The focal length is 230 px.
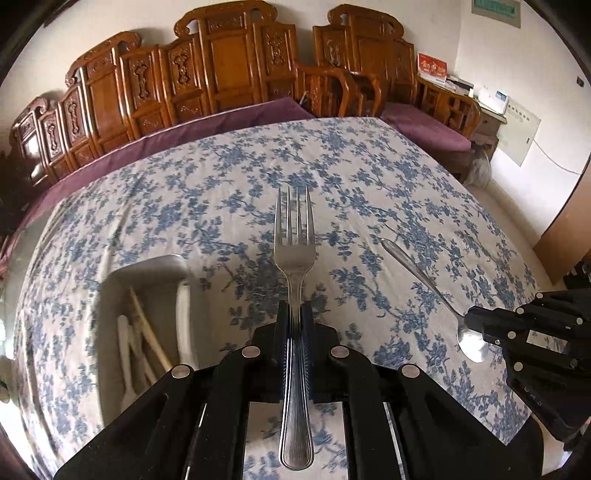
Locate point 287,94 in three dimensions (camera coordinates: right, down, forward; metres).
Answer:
(-0.040, -0.819, 0.984)

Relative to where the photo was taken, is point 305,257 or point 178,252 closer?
point 305,257

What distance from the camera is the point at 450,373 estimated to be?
18.2cm

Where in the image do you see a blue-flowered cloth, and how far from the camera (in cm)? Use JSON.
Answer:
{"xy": [369, 177], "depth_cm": 38.3}

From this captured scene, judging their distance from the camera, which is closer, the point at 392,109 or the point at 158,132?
the point at 158,132

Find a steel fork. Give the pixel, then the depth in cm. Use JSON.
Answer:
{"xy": [295, 259], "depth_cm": 14.6}

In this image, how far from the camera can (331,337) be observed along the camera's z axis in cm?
9.0

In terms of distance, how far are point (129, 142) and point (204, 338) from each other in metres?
1.227

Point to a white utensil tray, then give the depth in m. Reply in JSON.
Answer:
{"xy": [150, 263], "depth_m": 0.216}

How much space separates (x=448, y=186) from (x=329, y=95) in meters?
0.576

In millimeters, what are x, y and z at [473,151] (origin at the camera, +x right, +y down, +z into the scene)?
(950, -530, 846)

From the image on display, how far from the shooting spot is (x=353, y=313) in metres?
0.234

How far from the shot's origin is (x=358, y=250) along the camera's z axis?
285mm

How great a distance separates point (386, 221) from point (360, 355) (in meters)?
0.277

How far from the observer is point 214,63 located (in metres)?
0.774

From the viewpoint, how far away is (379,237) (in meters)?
0.298

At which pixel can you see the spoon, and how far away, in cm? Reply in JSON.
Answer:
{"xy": [417, 273], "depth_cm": 26.1}

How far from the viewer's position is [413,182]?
380 millimetres

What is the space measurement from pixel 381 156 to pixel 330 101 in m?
0.449

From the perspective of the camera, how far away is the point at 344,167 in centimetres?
40.0
